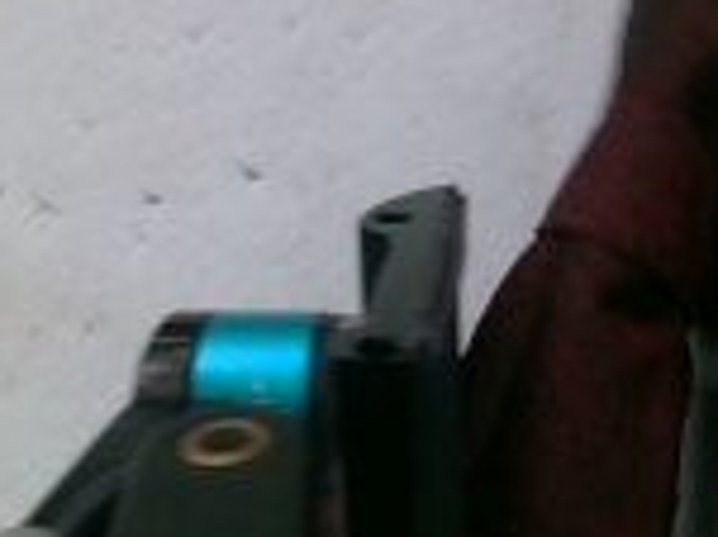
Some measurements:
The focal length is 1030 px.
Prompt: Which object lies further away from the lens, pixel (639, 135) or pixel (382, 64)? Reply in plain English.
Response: Pixel (382, 64) is more distant.

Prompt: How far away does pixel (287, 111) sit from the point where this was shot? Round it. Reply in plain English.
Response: 14 cm from the camera.

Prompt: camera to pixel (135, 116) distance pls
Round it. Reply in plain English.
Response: Its depth is about 15 cm.

